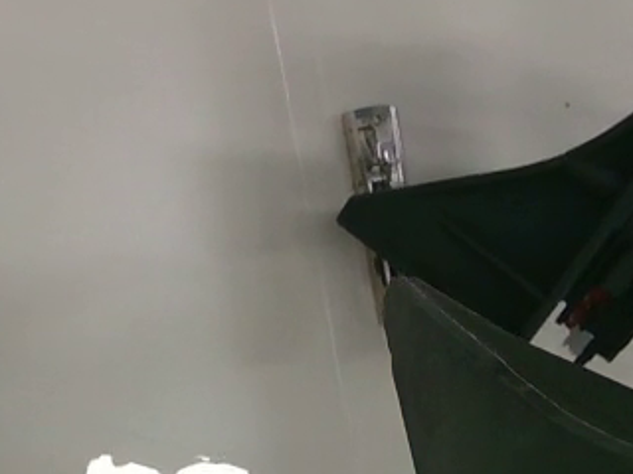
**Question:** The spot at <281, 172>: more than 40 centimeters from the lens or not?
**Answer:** No

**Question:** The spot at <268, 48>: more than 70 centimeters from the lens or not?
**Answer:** No

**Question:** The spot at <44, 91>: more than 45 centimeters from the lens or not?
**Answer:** No

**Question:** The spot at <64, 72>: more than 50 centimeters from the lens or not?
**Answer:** No

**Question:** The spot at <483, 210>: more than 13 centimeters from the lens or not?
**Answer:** Yes

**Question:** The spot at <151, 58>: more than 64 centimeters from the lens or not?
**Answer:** No

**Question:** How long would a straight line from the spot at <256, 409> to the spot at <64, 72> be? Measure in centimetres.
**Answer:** 15.5

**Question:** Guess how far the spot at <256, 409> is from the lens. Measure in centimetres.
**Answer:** 32.0

